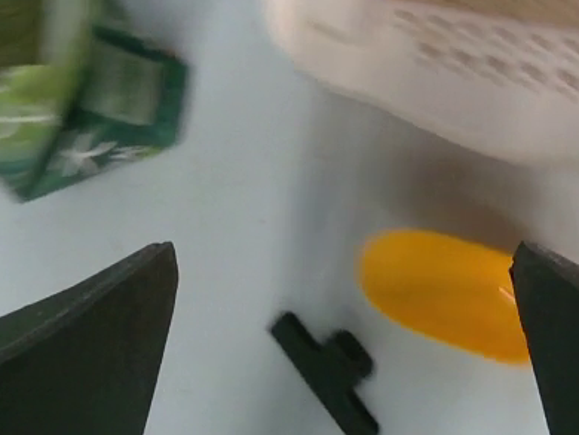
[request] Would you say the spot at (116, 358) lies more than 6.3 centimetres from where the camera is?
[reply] Yes
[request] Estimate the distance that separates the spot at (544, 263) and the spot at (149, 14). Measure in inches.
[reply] Best guess: 16.2 inches.
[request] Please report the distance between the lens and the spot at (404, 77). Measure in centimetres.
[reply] It's about 26.8 centimetres away.
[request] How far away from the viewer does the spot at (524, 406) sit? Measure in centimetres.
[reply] The depth is 34.0 centimetres.
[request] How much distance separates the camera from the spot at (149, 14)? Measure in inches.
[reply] That's 18.1 inches.
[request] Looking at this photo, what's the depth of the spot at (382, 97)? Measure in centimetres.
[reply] 27.2 centimetres or so.
